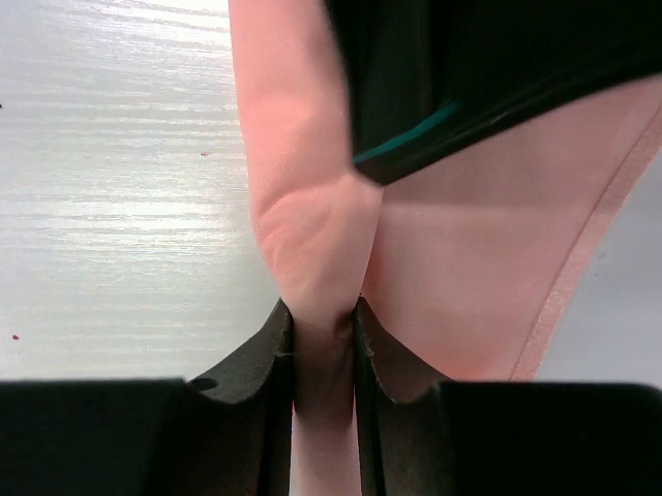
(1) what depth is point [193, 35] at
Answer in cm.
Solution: 12.6 cm from the camera.
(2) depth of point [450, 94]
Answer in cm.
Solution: That's 8.1 cm.
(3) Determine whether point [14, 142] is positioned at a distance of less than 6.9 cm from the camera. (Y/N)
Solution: N
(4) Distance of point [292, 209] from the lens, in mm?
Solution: Point [292, 209] sits about 128 mm away.
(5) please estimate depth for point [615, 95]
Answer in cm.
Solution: About 14.5 cm.
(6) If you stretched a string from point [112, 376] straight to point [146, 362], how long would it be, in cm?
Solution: Estimated: 1.4 cm.
